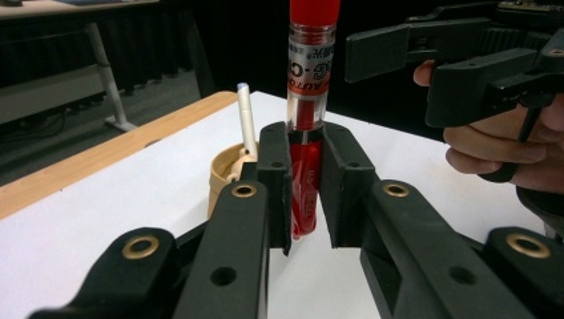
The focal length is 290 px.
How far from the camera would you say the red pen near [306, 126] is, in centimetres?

about 8.1 centimetres

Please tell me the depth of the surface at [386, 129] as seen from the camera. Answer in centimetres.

about 50.1 centimetres

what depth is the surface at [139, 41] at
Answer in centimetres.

about 220.6 centimetres

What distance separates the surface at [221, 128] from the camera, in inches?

about 19.5 inches

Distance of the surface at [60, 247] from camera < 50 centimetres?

yes

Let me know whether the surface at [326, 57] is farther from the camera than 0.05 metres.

yes

